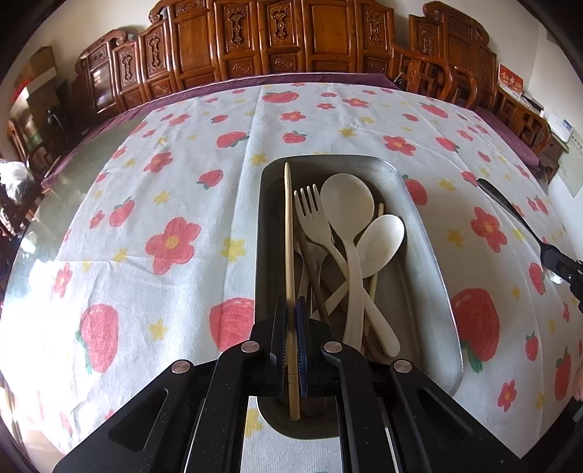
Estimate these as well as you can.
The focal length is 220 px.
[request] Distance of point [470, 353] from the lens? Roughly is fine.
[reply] 137 millimeters
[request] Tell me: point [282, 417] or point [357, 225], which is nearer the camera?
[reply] Point [282, 417]
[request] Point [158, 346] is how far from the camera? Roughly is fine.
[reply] 158 millimeters
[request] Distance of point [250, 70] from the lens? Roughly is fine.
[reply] 879 millimeters
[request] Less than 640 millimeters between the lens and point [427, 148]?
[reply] Yes
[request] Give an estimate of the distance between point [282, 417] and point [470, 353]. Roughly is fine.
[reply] 174 millimeters
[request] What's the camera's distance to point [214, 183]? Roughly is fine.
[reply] 260 millimeters
